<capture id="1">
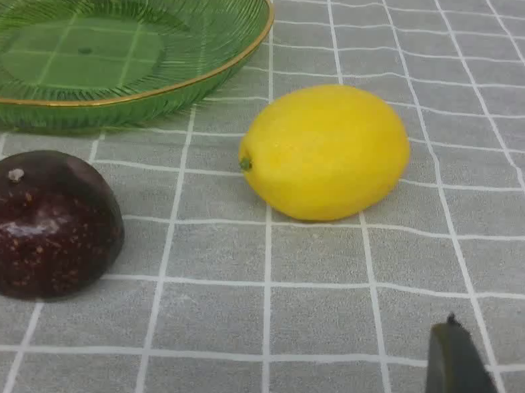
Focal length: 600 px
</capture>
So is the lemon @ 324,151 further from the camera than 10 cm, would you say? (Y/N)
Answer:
Y.
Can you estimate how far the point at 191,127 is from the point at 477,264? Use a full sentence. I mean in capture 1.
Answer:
The vector from the point at 477,264 to the point at 191,127 has a length of 18.4 cm.
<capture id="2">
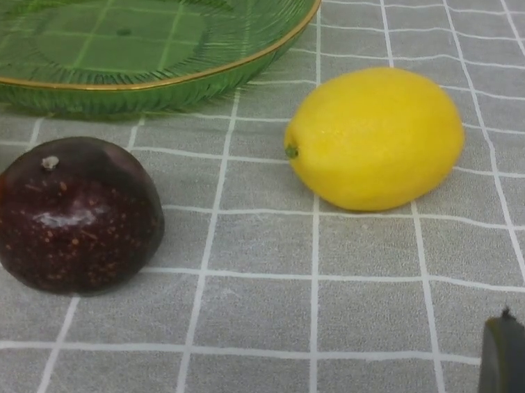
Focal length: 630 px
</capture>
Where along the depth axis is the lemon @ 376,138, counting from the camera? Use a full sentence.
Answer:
The z-distance from the camera to the lemon @ 376,138 is 26.8 cm.
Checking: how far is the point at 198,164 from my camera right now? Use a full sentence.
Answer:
The distance between the lens and the point at 198,164 is 33.5 cm.
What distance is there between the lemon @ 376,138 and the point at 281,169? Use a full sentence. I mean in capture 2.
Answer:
The estimated distance from the point at 281,169 to the lemon @ 376,138 is 7.7 cm.
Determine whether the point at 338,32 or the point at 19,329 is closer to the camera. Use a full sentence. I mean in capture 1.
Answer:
In the depth comparison of the point at 338,32 and the point at 19,329, the closer one is the point at 19,329.
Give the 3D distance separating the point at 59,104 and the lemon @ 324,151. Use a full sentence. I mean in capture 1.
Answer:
distance from the point at 59,104 to the lemon @ 324,151 is roughly 14.3 cm
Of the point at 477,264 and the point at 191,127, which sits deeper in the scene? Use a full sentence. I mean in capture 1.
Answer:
Between the point at 477,264 and the point at 191,127, the greater distance from the camera belongs to the point at 191,127.
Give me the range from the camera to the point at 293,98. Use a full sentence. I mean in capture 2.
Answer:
The point at 293,98 sits 38.3 cm from the camera.
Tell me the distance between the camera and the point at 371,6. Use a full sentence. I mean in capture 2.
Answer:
Along the camera's viewing axis, the point at 371,6 is 48.1 cm out.
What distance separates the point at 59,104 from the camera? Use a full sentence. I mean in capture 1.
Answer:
The range from the camera to the point at 59,104 is 32.0 cm.
